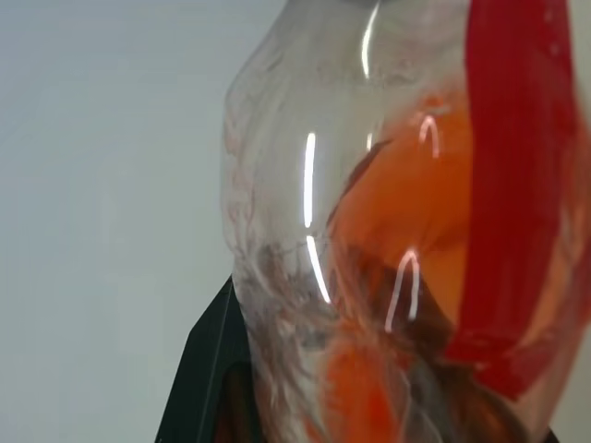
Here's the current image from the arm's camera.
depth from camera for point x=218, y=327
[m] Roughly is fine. about 0.07 meters
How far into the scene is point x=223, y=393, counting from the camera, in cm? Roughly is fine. about 6 centimeters
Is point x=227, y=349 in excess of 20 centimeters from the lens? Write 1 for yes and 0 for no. 0
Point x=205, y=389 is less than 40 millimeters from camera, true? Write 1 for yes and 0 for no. 0
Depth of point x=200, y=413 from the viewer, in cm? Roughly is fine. about 6 centimeters
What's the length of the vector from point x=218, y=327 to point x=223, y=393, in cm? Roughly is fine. about 1 centimeter
